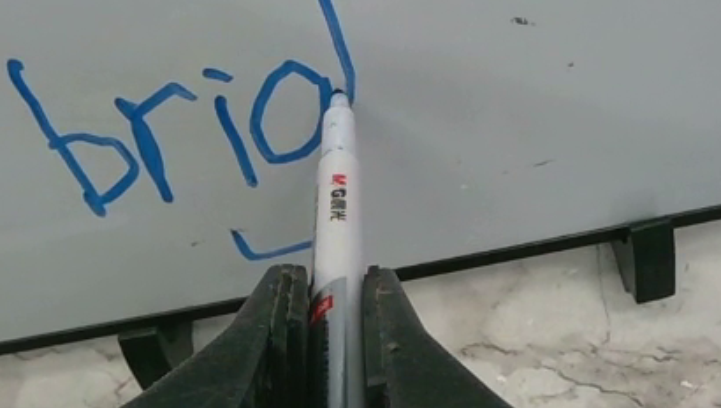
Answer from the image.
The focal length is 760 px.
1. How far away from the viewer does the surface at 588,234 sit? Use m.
The surface at 588,234 sits about 0.237m away.
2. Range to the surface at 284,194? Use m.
0.219m from the camera.
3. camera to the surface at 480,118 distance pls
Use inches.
It's roughly 8.1in from the lens.
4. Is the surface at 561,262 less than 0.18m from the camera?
No.
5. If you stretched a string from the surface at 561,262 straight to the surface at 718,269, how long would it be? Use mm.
Best guess: 53mm.
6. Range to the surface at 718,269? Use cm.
Roughly 25.9cm.
